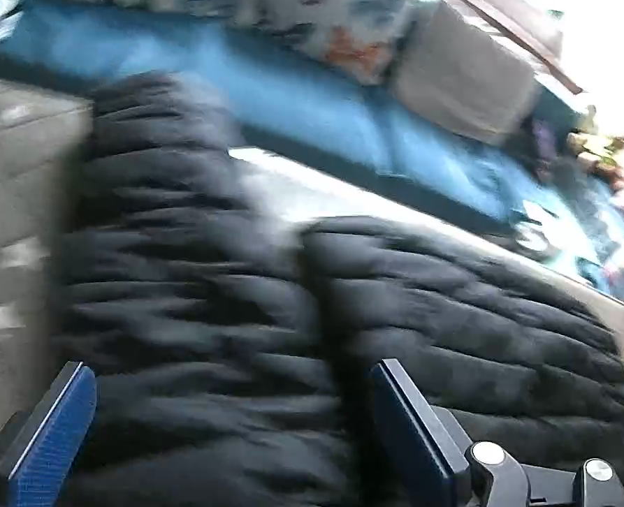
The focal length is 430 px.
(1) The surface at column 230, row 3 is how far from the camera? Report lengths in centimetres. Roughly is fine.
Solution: approx. 134 cm
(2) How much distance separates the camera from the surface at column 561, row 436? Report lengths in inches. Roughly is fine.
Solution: approx. 12 in
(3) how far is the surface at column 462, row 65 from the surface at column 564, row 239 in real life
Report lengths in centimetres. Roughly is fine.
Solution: approx. 78 cm
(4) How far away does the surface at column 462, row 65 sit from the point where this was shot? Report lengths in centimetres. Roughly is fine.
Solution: approx. 152 cm
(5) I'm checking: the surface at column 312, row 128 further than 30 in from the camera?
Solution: yes
